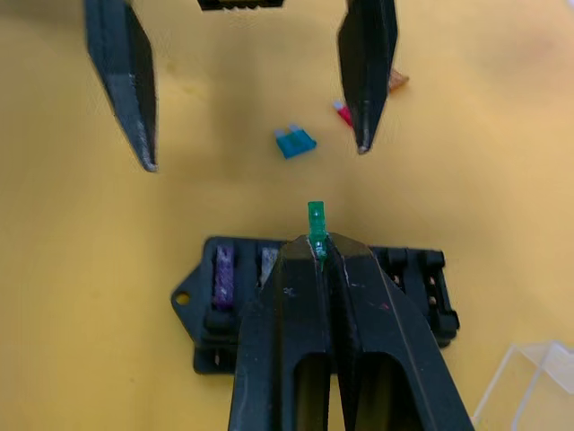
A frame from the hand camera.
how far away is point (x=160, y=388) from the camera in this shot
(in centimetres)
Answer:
Point (x=160, y=388) lies at roughly 12.9 cm from the camera.
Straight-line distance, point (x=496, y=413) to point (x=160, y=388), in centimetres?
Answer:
Straight-line distance, point (x=496, y=413) to point (x=160, y=388): 13.5 cm.
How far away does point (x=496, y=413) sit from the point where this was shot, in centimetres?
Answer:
The scene depth at point (x=496, y=413) is 14.5 cm.
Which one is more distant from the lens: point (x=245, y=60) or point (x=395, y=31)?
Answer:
As for point (x=245, y=60) and point (x=395, y=31), the farther away is point (x=245, y=60).
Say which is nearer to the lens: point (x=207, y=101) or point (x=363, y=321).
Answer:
Of point (x=207, y=101) and point (x=363, y=321), nearest the camera position is point (x=363, y=321).
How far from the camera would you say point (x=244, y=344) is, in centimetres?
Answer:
In camera coordinates, point (x=244, y=344) has a depth of 6.1 cm.
